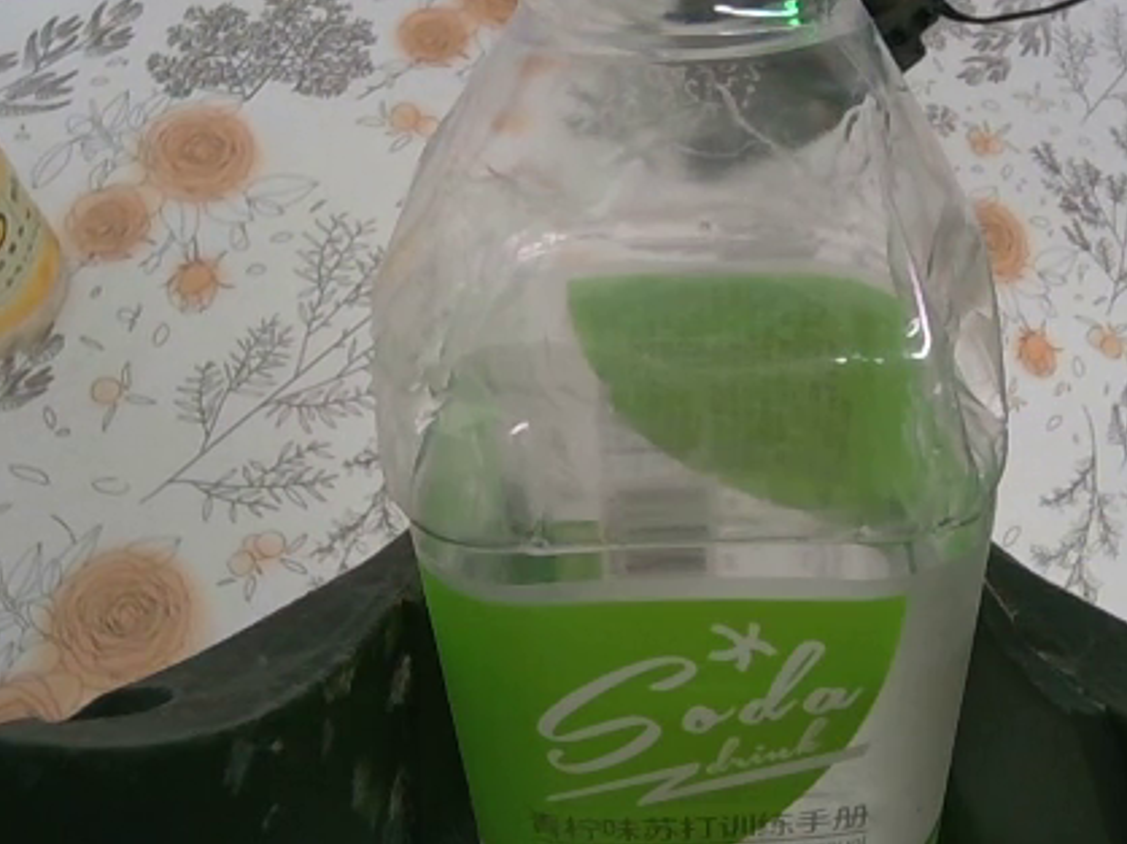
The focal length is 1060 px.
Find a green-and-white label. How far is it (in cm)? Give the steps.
Pixel: (710, 772)
Edge pixels: (475, 807), (941, 784)
Span in the image = sqrt((941 - 475)^2 + (807 - 784)^2) = 467 px
Actual span: about 4.9 cm
Depth = focal length * actual span / span in the image = 1060 * 4.9 / 467 = 11.1 cm
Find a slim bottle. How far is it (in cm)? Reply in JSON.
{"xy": [691, 416], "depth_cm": 9.2}
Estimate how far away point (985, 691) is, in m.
0.103
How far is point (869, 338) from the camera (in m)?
0.092
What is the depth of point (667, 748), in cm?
10.2
